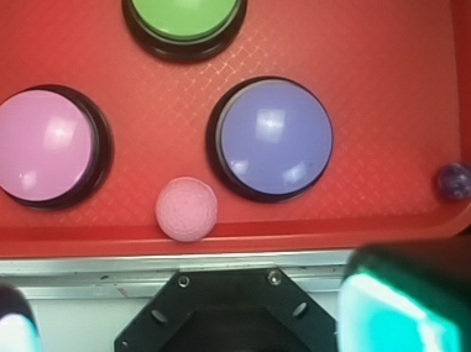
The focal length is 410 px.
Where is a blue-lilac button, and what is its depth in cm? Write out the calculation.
Location: (270, 137)
Edges: (231, 96), (315, 180)
Size in pixels = sqrt((315 - 231)^2 + (180 - 96)^2) = 119 px
True size: about 7.5 cm
Depth = focal length * true size / size in pixels = 410 * 7.5 / 119 = 25.8 cm
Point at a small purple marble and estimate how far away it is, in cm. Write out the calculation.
Location: (454, 182)
Edges: (458, 163), (458, 200)
Size in pixels = 200 - 163 = 37 px
True size: about 2.6 cm
Depth = focal length * true size / size in pixels = 410 * 2.6 / 37 = 28.8 cm
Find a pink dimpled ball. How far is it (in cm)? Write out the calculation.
Location: (186, 208)
Edges: (186, 177), (186, 241)
Size in pixels = 241 - 177 = 64 px
True size: about 4.1 cm
Depth = focal length * true size / size in pixels = 410 * 4.1 / 64 = 26.3 cm
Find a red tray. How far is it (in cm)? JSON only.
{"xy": [375, 45], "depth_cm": 29.2}
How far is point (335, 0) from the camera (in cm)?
29.3
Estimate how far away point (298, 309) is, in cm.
25.0
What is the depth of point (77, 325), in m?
0.28
